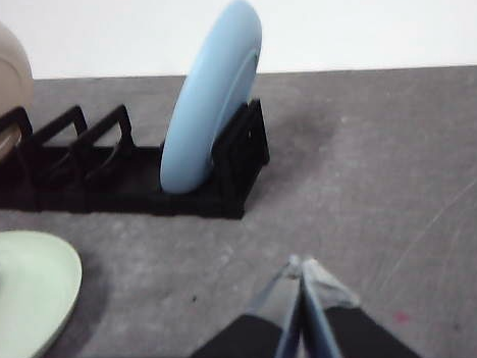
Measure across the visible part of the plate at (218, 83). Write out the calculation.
Actual size ≈ 17.7 cm
Opposite edges: (165, 191), (255, 11)
Size in the image = √((255 − 165)² + (191 − 11)²) = 201 px
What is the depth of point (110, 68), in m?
0.85
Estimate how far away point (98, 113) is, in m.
0.71
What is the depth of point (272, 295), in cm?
10.6
